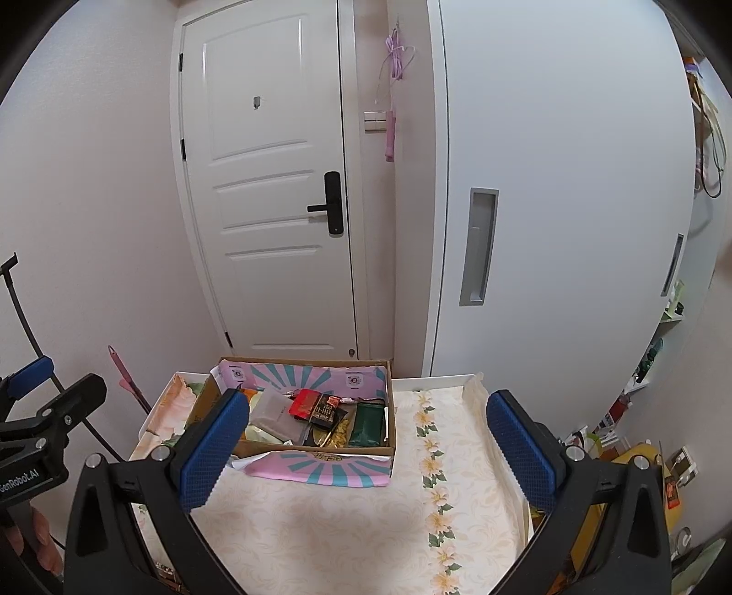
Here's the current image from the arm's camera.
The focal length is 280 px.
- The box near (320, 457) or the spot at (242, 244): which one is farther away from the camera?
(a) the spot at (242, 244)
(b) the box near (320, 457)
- (a)
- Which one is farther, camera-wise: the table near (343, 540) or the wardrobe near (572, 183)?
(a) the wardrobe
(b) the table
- (a)
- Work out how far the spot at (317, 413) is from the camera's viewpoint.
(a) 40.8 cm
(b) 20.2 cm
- (a)
